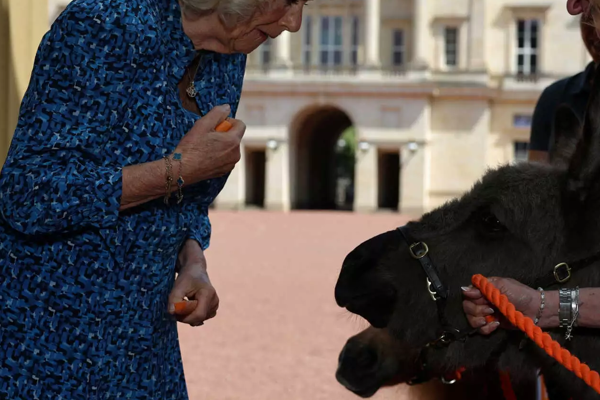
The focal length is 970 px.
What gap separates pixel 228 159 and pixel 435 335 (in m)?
0.75

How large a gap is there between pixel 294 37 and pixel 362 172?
805cm

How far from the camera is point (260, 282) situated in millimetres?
16811

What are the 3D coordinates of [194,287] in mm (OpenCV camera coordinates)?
(-298, 246, 2777)

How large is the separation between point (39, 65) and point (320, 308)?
11.8 metres

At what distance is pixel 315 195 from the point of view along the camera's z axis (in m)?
49.9

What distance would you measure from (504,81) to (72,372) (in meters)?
44.5

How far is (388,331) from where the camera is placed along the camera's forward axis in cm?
279

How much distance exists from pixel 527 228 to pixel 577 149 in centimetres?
26

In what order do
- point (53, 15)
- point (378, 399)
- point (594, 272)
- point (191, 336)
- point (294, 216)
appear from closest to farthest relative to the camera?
point (594, 272), point (378, 399), point (191, 336), point (294, 216), point (53, 15)

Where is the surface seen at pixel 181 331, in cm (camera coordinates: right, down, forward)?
(-148, 165, 1230)

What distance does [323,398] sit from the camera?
28.5ft

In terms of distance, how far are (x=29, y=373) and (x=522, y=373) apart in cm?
130

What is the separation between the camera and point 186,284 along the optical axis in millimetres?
2778

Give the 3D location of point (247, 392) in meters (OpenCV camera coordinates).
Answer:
(-0.47, 1.75, 8.90)

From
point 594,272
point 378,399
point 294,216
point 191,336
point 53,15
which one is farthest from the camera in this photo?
point 53,15

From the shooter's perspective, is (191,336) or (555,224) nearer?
(555,224)

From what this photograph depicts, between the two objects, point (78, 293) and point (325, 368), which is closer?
point (78, 293)

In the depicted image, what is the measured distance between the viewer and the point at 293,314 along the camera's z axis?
13462 millimetres

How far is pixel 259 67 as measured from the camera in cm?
4604

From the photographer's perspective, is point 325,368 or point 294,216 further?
point 294,216

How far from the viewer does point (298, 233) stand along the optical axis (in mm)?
28897

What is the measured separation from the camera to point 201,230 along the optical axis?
9.64 ft
